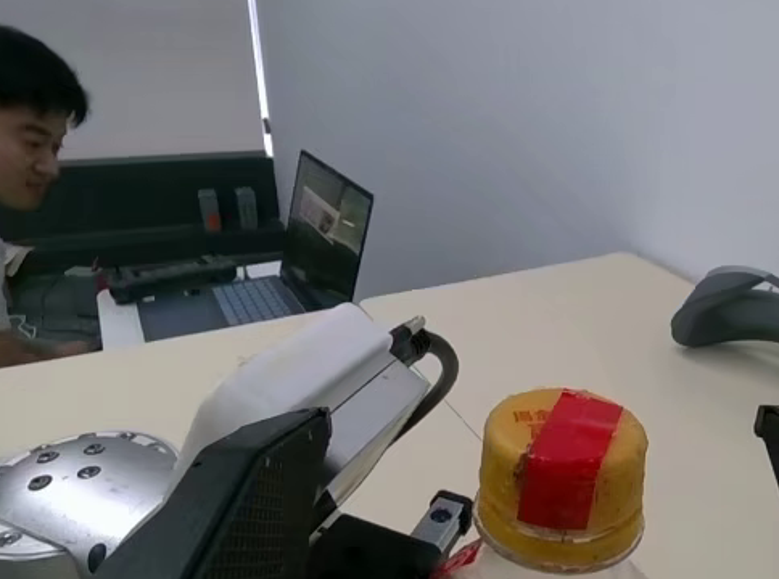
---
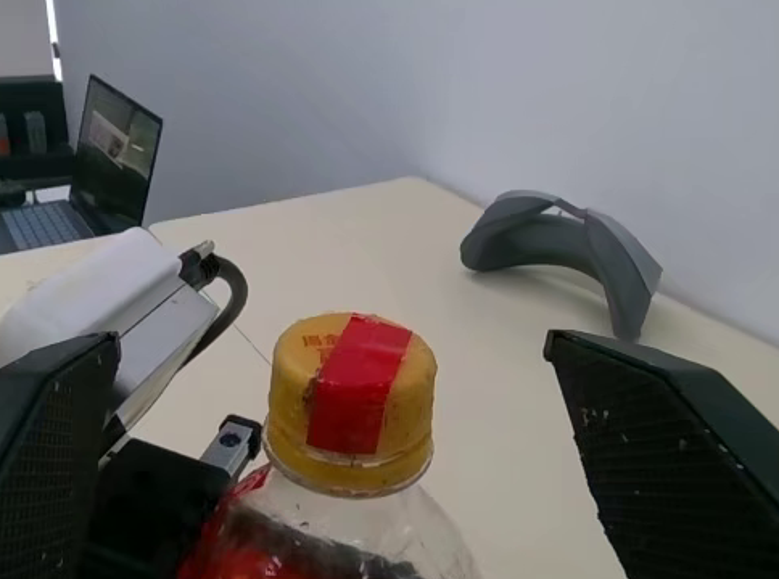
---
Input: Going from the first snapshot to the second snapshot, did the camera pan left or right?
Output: Right.
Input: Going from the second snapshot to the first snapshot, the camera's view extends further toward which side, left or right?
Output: Left.
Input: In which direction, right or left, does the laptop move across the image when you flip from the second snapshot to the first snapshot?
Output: Right.
